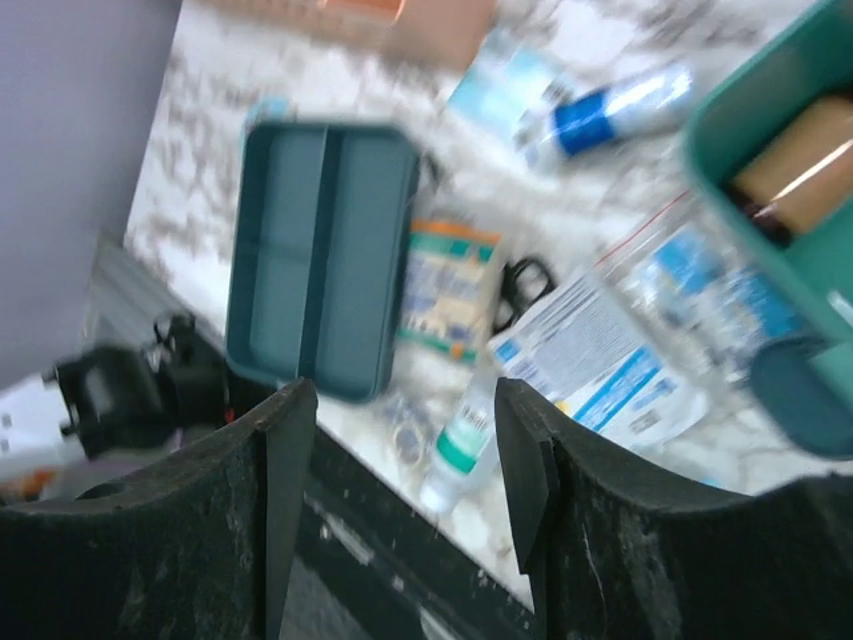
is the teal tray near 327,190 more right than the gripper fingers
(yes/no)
no
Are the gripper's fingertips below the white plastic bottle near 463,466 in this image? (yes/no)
no
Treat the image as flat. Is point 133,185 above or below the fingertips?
above
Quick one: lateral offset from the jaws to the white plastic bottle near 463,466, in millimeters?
right: 30 mm
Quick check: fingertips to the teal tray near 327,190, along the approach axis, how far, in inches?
10.6 in
